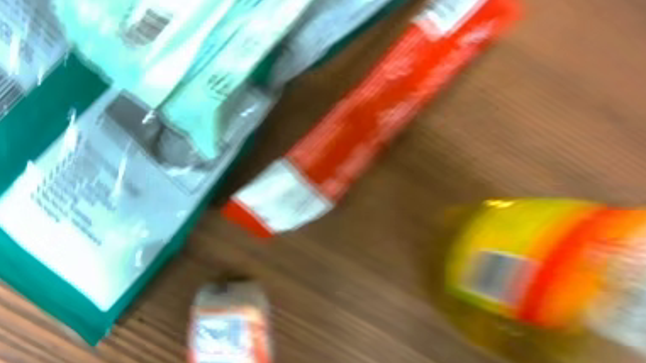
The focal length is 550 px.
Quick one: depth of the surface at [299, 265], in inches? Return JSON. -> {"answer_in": 9.3}
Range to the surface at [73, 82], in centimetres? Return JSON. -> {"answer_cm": 20.9}
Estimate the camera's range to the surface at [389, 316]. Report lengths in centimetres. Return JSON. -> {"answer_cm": 24.3}
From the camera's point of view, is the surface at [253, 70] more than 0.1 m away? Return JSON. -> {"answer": true}
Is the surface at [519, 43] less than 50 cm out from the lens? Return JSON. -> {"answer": true}
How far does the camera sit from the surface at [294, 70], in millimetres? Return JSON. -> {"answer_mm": 221}
